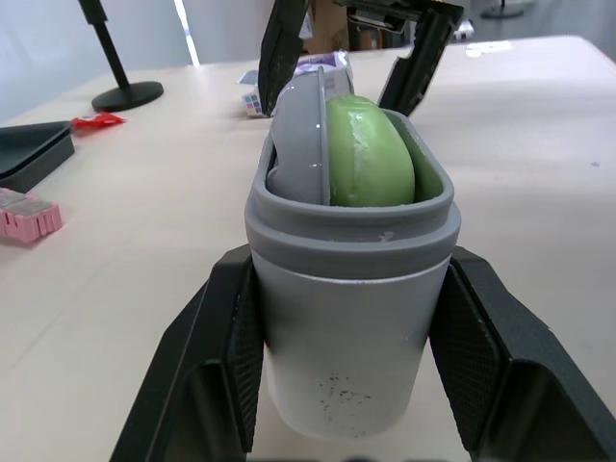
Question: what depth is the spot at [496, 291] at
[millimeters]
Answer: 69 millimeters

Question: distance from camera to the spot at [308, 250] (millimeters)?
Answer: 63 millimeters

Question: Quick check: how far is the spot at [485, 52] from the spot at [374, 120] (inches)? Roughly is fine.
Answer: 20 inches

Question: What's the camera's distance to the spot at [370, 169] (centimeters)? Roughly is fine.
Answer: 7 centimeters

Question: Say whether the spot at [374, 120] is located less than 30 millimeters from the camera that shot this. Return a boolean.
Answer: false

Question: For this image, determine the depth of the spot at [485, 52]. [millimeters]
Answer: 493 millimeters

